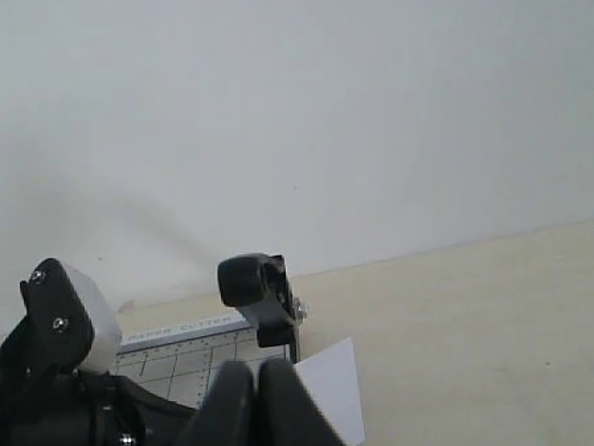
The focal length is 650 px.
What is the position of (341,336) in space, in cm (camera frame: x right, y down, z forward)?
(4.0, 10.1, 58.1)

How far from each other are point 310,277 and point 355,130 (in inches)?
6.55

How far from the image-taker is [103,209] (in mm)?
681

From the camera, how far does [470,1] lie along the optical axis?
0.601 m

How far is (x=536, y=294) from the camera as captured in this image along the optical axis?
58.2cm

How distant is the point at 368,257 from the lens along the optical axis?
2.292 feet

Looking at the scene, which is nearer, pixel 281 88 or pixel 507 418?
pixel 507 418

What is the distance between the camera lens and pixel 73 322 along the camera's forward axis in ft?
0.952

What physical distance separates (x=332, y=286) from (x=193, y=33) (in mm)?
285

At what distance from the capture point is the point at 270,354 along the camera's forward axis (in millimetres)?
512

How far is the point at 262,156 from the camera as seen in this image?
65.7 cm

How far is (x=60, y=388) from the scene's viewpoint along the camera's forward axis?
0.303m

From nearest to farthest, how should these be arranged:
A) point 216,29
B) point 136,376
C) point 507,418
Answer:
point 507,418 < point 136,376 < point 216,29

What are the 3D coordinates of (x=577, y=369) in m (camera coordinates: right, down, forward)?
(0.199, 0.105, 0.479)

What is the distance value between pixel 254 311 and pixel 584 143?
488 millimetres

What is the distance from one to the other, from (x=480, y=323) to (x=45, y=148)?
17.78 inches

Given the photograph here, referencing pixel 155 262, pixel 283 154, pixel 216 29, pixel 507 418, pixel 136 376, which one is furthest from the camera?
pixel 155 262

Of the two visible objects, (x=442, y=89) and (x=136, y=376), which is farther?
(x=442, y=89)

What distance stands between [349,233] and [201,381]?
25.6cm

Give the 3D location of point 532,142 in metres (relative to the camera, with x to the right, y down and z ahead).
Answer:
(0.227, -0.078, 0.650)

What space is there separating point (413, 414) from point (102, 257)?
1.277 ft

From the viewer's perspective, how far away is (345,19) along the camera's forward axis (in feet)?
1.990

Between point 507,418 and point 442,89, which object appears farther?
point 442,89
